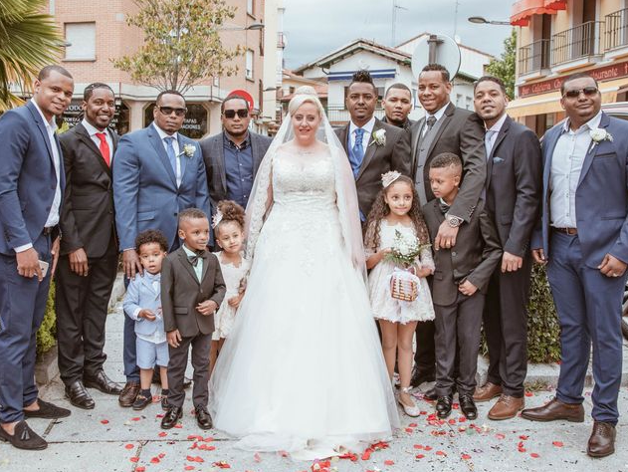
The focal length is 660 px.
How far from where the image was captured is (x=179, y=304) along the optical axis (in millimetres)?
4852

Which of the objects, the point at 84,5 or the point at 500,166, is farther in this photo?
the point at 84,5

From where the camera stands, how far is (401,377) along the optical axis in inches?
208

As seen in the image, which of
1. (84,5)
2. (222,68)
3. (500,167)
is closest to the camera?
(500,167)

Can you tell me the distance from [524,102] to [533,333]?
19.5m

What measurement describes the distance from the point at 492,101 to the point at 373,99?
3.76ft

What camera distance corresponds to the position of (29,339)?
15.5 feet

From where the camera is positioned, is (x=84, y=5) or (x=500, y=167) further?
(x=84, y=5)

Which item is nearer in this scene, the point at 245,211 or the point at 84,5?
the point at 245,211

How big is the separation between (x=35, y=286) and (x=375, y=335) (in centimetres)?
249

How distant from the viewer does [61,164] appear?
494 cm

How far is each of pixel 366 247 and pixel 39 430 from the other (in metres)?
2.82

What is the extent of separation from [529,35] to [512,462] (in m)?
26.3

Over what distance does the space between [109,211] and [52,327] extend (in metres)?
1.42

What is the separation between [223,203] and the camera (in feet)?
17.2

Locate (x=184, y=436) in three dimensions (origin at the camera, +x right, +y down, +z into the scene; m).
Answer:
(-0.93, 1.44, 4.72)

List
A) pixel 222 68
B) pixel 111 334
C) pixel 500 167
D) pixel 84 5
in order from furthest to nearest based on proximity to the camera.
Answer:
pixel 84 5
pixel 222 68
pixel 111 334
pixel 500 167

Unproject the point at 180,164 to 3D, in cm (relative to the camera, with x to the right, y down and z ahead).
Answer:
(-112, -60, 554)

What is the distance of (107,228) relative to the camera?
17.8ft

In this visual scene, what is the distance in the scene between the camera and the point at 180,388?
4.97 metres

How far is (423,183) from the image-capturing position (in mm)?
5562

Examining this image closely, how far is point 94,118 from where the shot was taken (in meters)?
5.37

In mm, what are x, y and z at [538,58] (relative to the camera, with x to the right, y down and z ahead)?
(9090, -7180, 26598)
